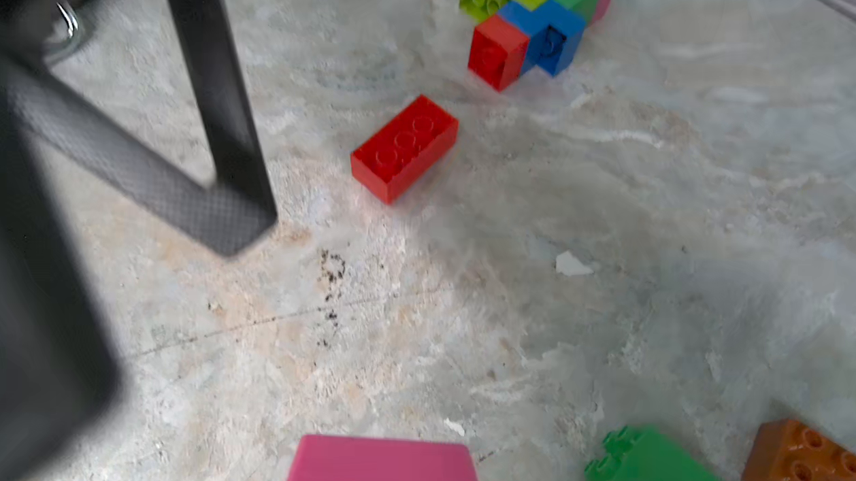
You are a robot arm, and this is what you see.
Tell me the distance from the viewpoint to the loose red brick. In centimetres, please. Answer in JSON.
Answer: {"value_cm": 28.6}
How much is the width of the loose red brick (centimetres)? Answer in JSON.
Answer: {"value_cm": 3.8}
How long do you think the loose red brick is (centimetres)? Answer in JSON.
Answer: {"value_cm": 7.2}
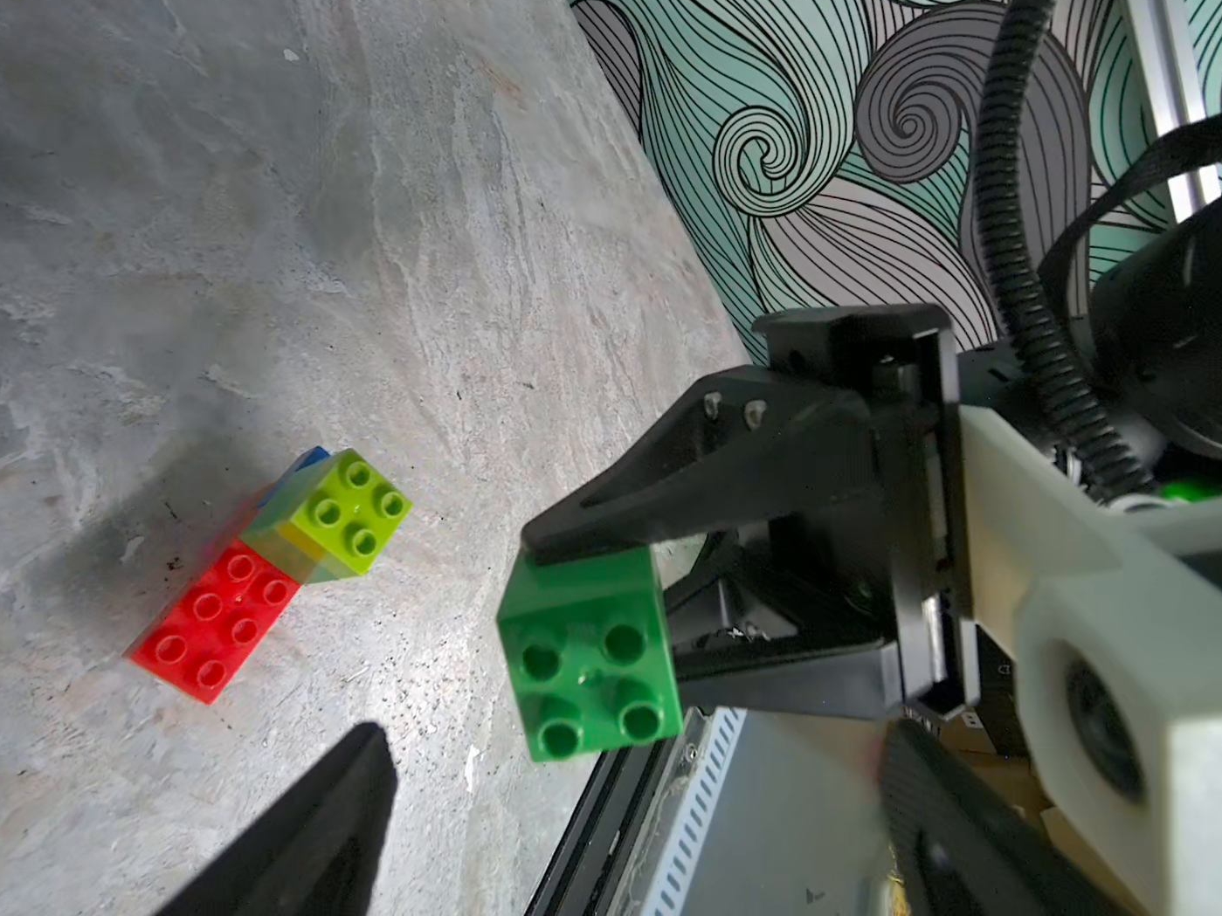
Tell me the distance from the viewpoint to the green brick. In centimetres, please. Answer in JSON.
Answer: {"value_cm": 12.0}
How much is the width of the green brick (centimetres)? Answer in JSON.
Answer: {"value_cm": 3.3}
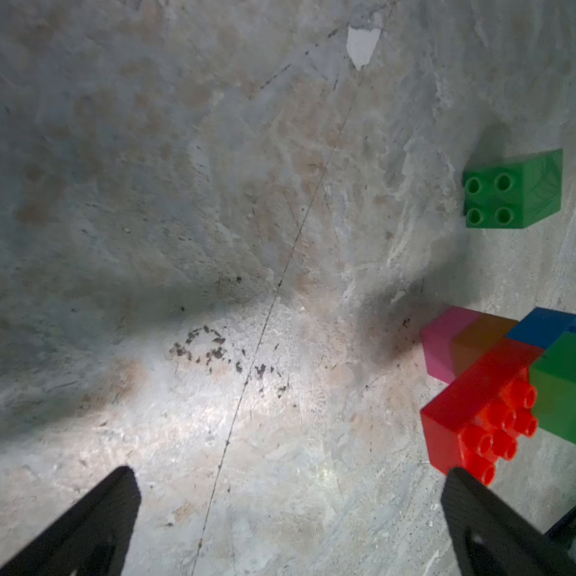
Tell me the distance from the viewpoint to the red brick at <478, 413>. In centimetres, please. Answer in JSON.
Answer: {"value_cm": 13.0}
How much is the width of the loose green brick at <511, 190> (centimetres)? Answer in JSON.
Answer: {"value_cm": 3.3}
